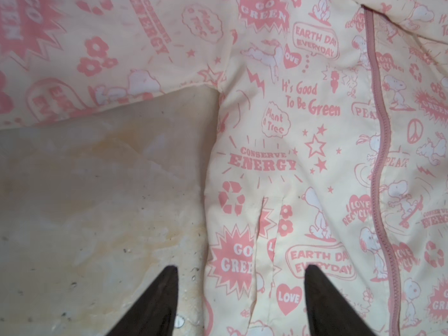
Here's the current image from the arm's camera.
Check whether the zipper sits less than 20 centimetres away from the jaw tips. No
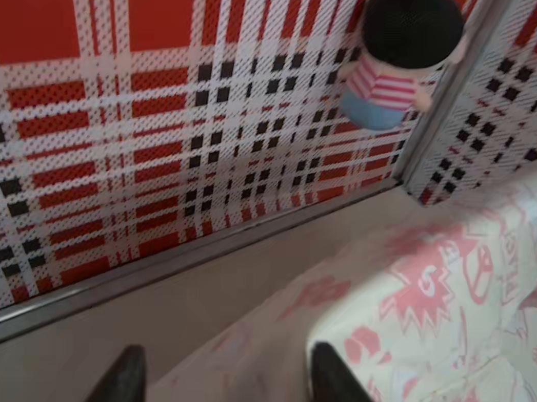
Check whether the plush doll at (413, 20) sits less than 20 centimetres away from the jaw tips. No
